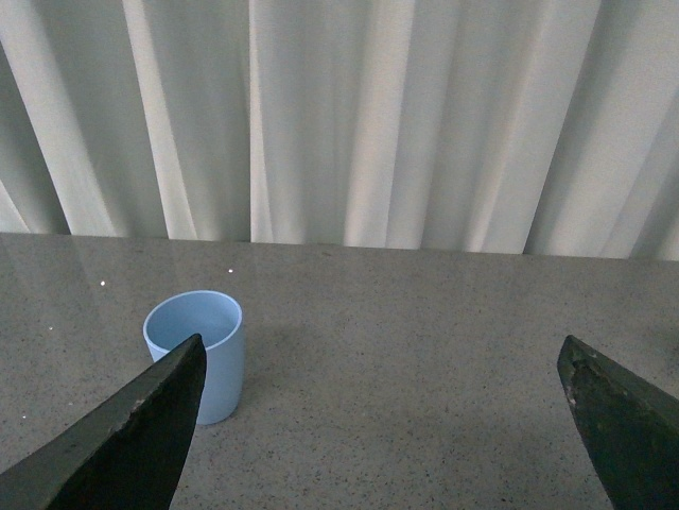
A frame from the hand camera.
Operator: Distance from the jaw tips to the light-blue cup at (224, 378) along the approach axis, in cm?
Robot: Roughly 18.0 centimetres.
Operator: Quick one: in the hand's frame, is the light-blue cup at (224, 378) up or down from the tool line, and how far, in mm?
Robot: Down by 193 millimetres.
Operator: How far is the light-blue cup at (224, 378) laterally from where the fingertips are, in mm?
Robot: Left by 105 millimetres.
